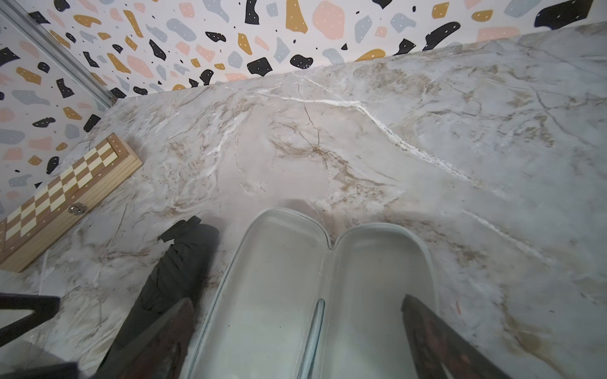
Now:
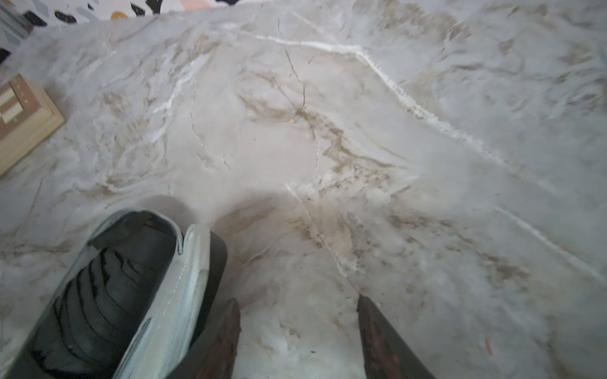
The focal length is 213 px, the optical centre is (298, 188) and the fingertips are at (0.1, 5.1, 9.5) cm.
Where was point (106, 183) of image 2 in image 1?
[174, 206]
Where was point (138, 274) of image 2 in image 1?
[202, 252]
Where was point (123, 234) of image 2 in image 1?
[184, 229]
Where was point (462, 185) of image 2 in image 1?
[436, 196]
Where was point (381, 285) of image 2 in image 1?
[376, 268]
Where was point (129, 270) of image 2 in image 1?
[197, 250]
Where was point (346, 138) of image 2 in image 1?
[350, 166]
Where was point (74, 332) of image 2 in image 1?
[170, 289]
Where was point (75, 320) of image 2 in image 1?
[167, 285]
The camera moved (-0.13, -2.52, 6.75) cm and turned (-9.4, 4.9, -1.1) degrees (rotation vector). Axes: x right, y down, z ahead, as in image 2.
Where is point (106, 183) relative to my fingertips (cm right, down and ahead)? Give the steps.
Match in image 1: (174, 206)
Lens distortion: small
Without the rotation = (174, 206) rotated by (9.4, -4.9, 1.1) degrees = (148, 168)
Parallax in x = 148 - 106 = 42 px
Pixels from centre = 148 - 298 = -150 px
Depth = (focal length × move right - pixels from centre × move ahead) / parallax = (213 × (-0.13) - (-150) × 6.75) / 42 = (-27.69 - (-1012.5)) / 42 = 984.81 / 42 = 23.4 cm
Right of the camera = (x - centre x) × depth / focal length = (106 - 298) × 23.4 / 213 = -21.1 cm
Down from the camera = (y - centre y) × depth / focal length = (183 - 188) × 23.4 / 213 = -0.5 cm
From the fingertips = (right, down, depth) - fingertips = (-21.1, -0.5, 23.4) - (0.1, 5.1, 9.5) = (-21.2, -5.6, 13.9) cm
Between the fingers? no
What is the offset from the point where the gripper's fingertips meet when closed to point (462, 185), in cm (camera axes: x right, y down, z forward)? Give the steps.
Match in image 1: (436, 196)
Lens distortion: small
Without the rotation = (436, 196) rotated by (9.4, -4.9, 1.1) degrees = (412, 164)
Parallax in x = 412 - 462 = -50 px
Pixels from centre = 412 - 298 = 114 px
Depth = (focal length × move right - pixels from centre × move ahead) / parallax = (213 × (-0.13) - 114 × 6.75) / (-50) = (-27.69 - 769.5) / (-50) = -797.19 / (-50) = 15.9 cm
Right of the camera = (x - centre x) × depth / focal length = (462 - 298) × 15.9 / 213 = 12.2 cm
Down from the camera = (y - centre y) × depth / focal length = (185 - 188) × 15.9 / 213 = -0.2 cm
From the fingertips = (right, down, depth) - fingertips = (12.2, -0.2, 15.9) - (0.1, 5.1, 9.5) = (12.1, -5.3, 6.4) cm
Between the fingers? no
